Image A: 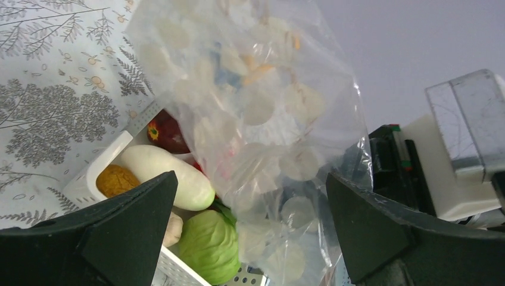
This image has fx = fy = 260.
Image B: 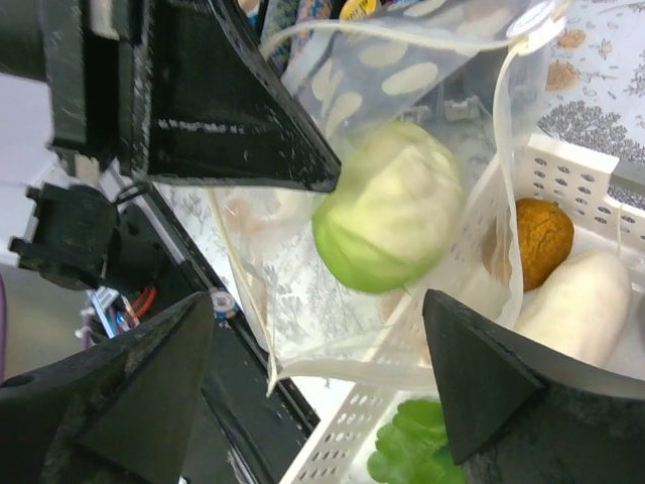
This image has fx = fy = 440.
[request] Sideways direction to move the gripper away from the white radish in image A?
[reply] right
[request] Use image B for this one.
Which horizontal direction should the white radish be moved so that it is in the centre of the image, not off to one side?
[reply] left
